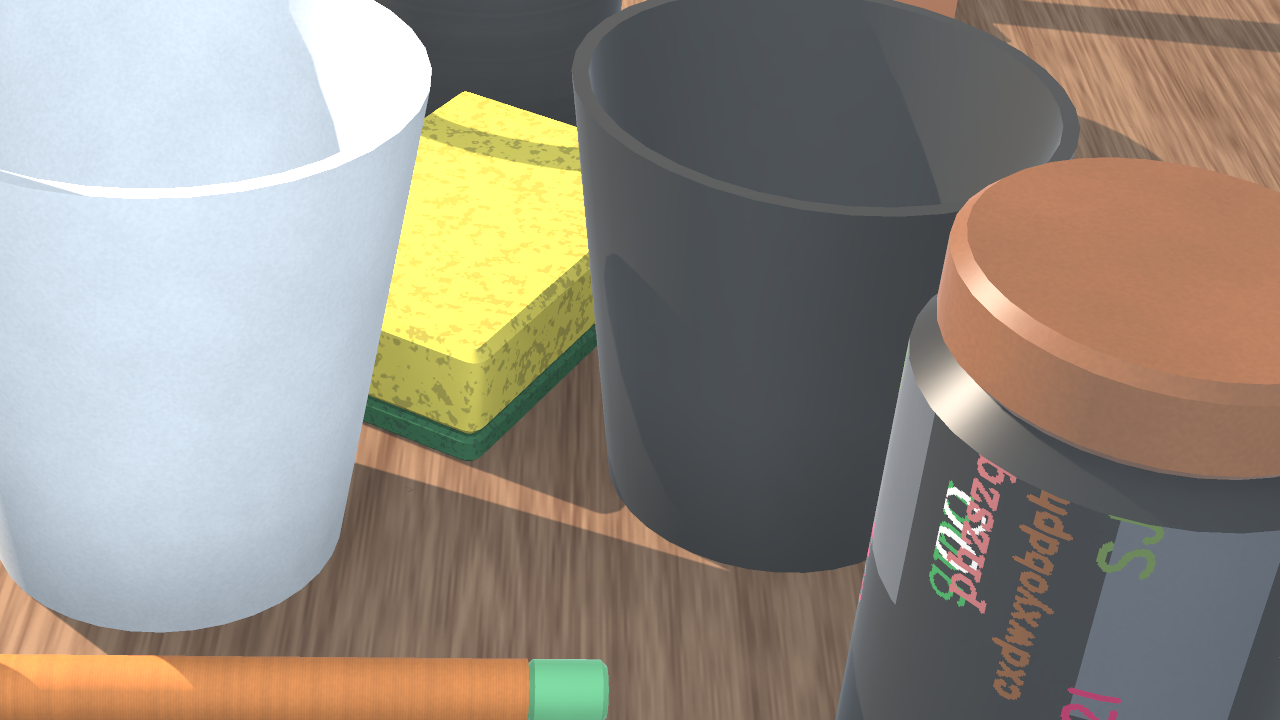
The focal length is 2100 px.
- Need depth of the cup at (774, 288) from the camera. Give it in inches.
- 13.8 in
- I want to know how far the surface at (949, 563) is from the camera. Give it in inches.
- 11.5 in
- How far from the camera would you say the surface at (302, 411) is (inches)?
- 13.7 in
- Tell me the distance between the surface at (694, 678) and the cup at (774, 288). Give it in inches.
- 2.8 in
